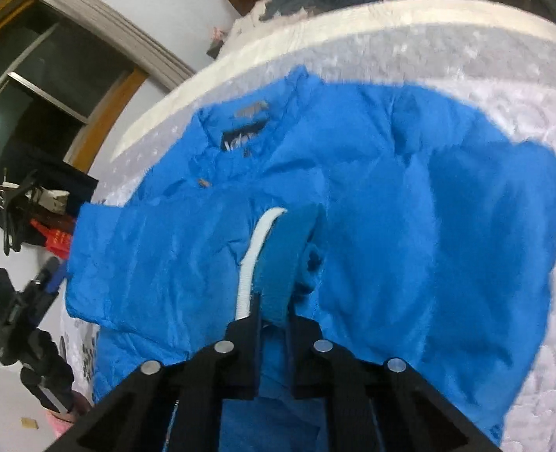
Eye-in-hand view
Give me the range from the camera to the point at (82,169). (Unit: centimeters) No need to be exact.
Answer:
roughly 126 cm
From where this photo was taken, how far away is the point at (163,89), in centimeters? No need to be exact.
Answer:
roughly 178 cm
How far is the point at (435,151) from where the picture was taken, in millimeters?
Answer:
roughly 116 mm
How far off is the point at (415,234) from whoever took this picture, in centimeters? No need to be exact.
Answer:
roughly 11 cm
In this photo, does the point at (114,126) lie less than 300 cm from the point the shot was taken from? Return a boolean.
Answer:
true
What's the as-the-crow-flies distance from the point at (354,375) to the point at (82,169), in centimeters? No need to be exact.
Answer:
roughly 192 cm
